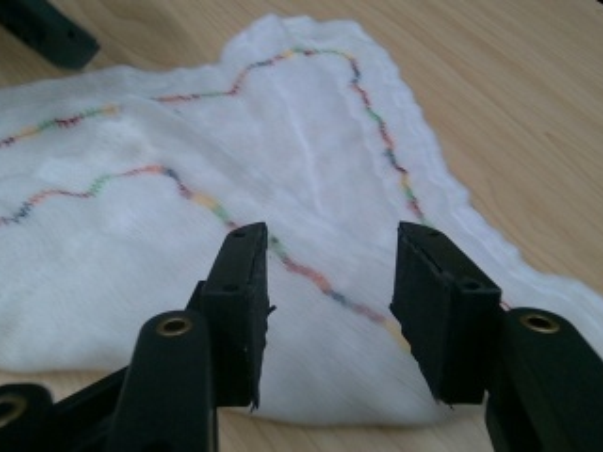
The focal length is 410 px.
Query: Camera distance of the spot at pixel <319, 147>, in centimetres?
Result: Roughly 21.5 cm.
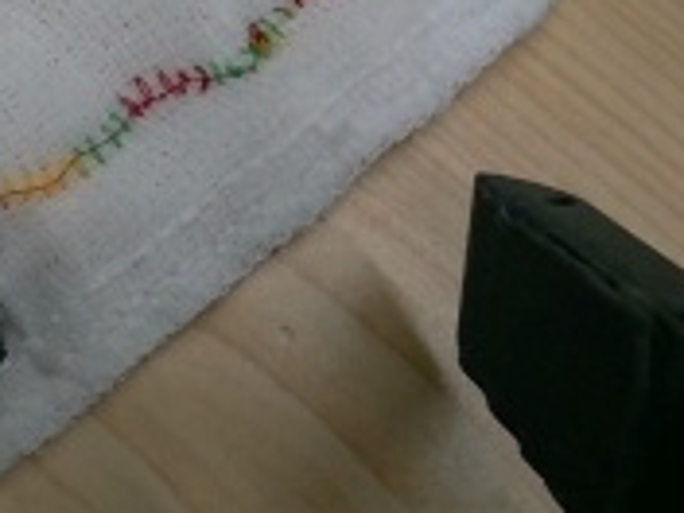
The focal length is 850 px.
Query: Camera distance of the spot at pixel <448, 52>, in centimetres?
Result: Roughly 13.4 cm.
